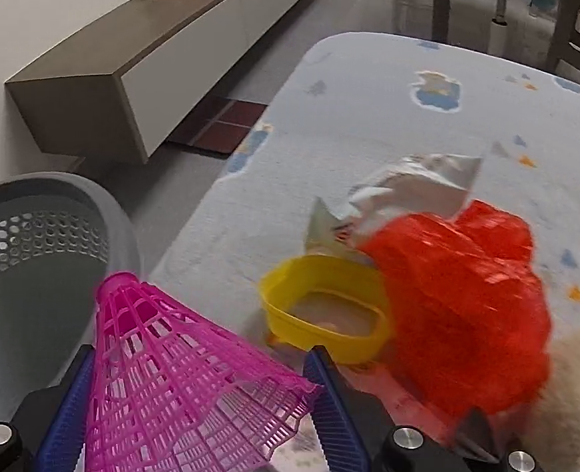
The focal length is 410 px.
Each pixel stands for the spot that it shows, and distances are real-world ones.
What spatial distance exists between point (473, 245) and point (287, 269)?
10.7 centimetres

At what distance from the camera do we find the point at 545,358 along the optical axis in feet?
0.472

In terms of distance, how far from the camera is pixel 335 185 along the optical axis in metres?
0.297

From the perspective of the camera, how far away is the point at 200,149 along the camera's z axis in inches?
42.30

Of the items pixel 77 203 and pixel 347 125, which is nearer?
pixel 77 203

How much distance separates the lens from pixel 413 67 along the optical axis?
0.429 m

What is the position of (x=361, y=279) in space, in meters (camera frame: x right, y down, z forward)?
(0.040, 0.023, 0.227)

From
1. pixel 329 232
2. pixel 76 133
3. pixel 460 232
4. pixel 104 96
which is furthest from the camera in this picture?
pixel 76 133

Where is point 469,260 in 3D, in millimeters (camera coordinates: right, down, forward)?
(67, 8, 141)

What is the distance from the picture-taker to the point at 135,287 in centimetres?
11.1

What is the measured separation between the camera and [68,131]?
73.4 cm

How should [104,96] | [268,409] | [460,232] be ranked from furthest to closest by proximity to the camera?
[104,96] > [460,232] > [268,409]

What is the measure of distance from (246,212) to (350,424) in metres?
0.213

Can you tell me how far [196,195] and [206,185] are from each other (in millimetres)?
39

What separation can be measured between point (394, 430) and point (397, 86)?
1.266 feet

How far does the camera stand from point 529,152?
0.326m

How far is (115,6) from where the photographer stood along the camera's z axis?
3.046ft

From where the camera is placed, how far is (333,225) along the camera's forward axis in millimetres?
192

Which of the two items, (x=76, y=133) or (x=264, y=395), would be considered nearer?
(x=264, y=395)

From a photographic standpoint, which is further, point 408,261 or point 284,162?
point 284,162

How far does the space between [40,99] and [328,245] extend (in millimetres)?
756

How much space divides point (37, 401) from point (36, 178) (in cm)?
28.4

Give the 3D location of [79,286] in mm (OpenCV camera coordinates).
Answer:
(-211, 50, 373)
